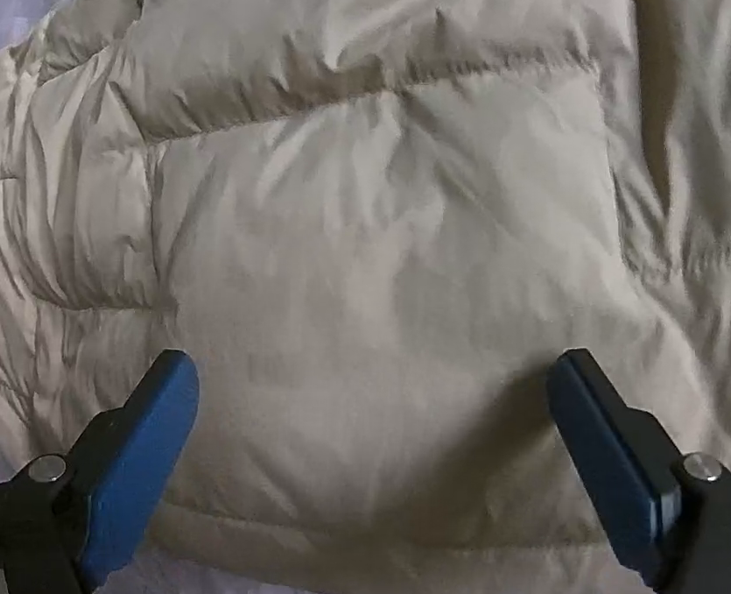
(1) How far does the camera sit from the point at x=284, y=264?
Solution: 14.5 centimeters.
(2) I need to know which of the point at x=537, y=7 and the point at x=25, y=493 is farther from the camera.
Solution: The point at x=537, y=7.
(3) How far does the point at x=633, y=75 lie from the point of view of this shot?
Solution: 11.6 centimeters.
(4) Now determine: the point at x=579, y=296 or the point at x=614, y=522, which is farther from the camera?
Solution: The point at x=579, y=296.
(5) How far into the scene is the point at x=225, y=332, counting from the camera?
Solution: 15.4 centimeters.
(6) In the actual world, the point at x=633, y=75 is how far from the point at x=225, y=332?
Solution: 13.2 centimeters.
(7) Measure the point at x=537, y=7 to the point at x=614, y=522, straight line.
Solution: 11.8 centimeters.
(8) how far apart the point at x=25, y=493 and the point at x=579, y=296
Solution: 11.6 centimeters.
